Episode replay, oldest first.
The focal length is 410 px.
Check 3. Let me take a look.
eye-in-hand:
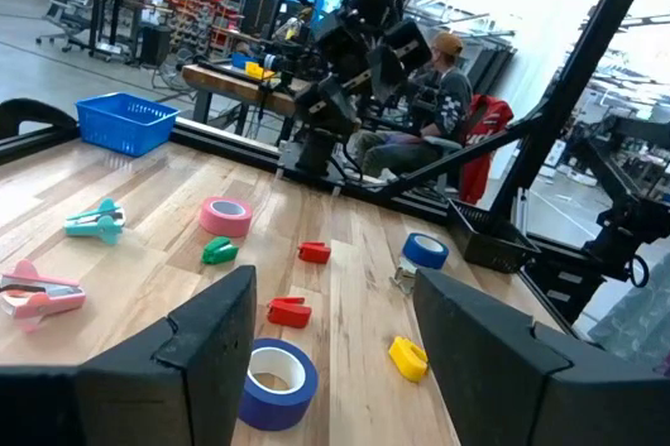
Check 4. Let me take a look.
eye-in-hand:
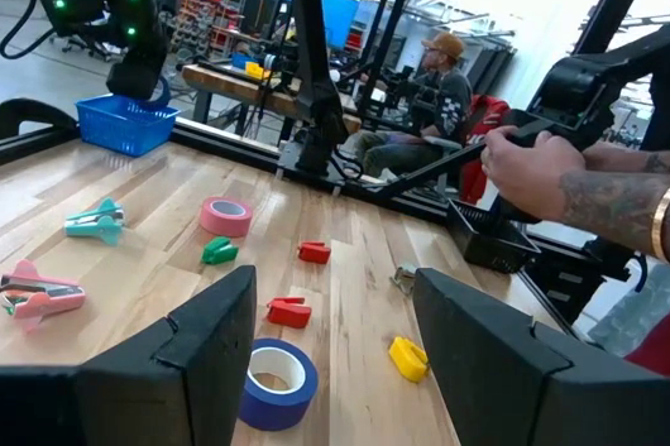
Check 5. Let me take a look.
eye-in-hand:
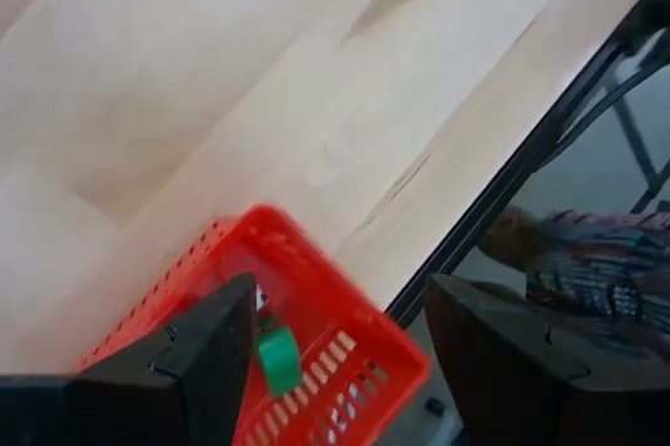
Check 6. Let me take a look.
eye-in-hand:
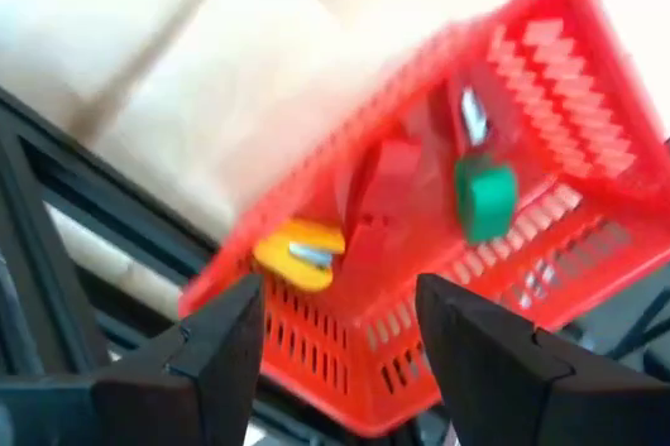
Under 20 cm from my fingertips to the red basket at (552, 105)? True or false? true
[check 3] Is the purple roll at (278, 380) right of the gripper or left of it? The purple roll at (278, 380)? left.
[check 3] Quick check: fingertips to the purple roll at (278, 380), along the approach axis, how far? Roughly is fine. Estimated 16 cm.
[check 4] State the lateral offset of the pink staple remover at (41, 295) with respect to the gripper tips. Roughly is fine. It's 21 cm to the left.
